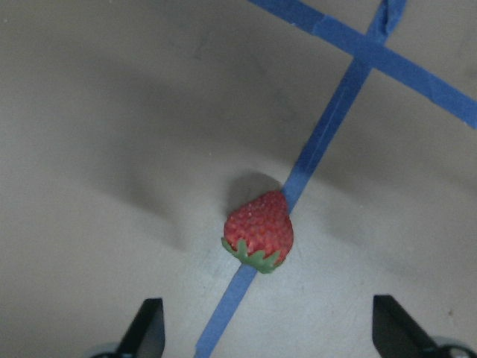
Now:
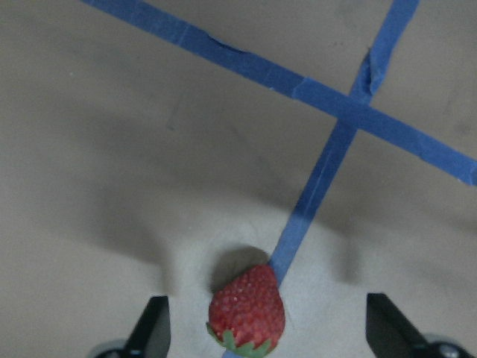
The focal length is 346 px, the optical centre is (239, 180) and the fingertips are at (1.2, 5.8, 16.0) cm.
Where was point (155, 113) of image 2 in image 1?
[184, 43]
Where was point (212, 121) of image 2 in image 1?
[237, 53]
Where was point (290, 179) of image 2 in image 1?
[305, 113]
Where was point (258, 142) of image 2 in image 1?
[278, 76]
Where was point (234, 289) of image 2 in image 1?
[248, 208]
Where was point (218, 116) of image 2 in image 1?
[242, 48]
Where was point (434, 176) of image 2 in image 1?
[442, 119]
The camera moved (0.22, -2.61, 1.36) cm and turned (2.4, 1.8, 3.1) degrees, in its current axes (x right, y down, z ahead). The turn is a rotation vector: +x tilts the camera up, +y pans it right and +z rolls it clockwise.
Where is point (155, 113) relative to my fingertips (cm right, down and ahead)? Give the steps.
In image 1: (184, 43)
Lens distortion: small
With the camera's turn undone = (184, 43) rotated by (-2.4, -1.8, -3.1) degrees = (167, 62)
Shift in y = 62 − 113 = -51 px
Pixels from centre = 62 − 180 = -118 px
Depth = (focal length × move down − pixels from centre × move ahead) ÷ shift = (346 × (-2.61) − (-118) × 1.36) ÷ (-51) = (-903.06 − (-160.48)) ÷ (-51) = -742.58 ÷ (-51) = 14.6 cm
Right of the camera = (x − centre x) × depth ÷ focal length = (155 − 239) × 14.6 ÷ 346 = -3.5 cm
Down from the camera = (y − centre y) × depth ÷ focal length = (113 − 180) × 14.6 ÷ 346 = -2.8 cm
From the fingertips = (right, down, depth) − fingertips = (-3.5, -2.8, 14.6) − (1.2, 5.8, 16.0) = (-4.7, -8.6, -1.4) cm
Would closing now pinch that exact spot? no
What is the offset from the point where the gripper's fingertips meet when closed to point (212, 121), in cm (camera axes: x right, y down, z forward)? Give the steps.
In image 1: (237, 53)
Lens distortion: small
With the camera's turn undone = (237, 53) rotated by (-2.4, -1.8, -3.1) degrees = (220, 70)
Shift in y = 70 − 121 = -51 px
Pixels from centre = 70 − 180 = -110 px
Depth = (focal length × move down − pixels from centre × move ahead) ÷ shift = (346 × (-2.61) − (-110) × 1.36) ÷ (-51) = (-903.06 − (-149.6)) ÷ (-51) = -753.46 ÷ (-51) = 14.8 cm
Right of the camera = (x − centre x) × depth ÷ focal length = (212 − 239) × 14.8 ÷ 346 = -1.2 cm
Down from the camera = (y − centre y) × depth ÷ focal length = (121 − 180) × 14.8 ÷ 346 = -2.5 cm
From the fingertips = (right, down, depth) − fingertips = (-1.2, -2.5, 14.8) − (1.2, 5.8, 16.0) = (-2.4, -8.3, -1.2) cm
Would closing now pinch that exact spot? no
